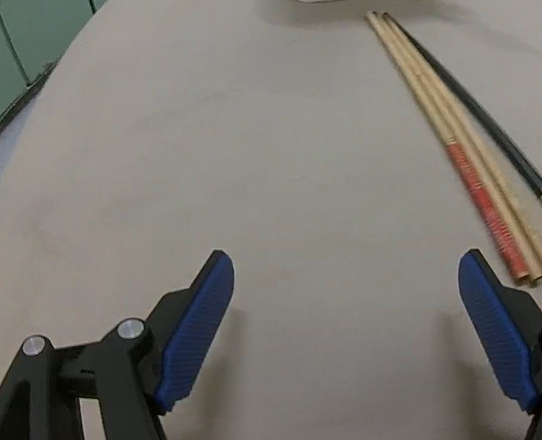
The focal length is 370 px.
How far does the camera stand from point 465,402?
107 mm

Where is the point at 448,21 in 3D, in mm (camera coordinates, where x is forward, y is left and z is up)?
(243, -141, 162)

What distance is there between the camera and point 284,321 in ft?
0.45

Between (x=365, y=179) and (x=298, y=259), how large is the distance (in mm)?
51

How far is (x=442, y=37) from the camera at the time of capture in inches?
9.01

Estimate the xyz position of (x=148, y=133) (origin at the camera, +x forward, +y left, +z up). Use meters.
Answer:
(0.205, 0.073, 0.048)

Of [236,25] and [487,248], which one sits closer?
[487,248]

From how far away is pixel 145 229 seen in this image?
0.17 meters

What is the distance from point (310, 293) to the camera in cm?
14.1

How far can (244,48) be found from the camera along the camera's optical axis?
24.3 cm

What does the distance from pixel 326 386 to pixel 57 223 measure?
155 millimetres

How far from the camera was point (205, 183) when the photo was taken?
178 mm

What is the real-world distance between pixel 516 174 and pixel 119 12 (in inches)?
15.24

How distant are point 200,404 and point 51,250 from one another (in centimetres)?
11.0

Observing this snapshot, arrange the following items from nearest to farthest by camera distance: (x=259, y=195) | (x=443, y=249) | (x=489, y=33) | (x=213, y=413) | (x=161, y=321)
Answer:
(x=161, y=321) → (x=213, y=413) → (x=443, y=249) → (x=259, y=195) → (x=489, y=33)

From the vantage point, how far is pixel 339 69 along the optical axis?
0.710ft

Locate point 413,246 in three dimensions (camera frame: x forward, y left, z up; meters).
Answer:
(0.144, -0.058, -0.012)

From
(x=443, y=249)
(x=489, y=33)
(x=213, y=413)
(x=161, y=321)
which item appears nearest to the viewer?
(x=161, y=321)

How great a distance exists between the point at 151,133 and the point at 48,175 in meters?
0.07

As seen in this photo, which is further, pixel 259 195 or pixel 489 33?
pixel 489 33

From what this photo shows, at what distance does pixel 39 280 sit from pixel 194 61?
17.7cm

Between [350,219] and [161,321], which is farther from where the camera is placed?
[350,219]

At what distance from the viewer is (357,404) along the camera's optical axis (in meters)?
0.12
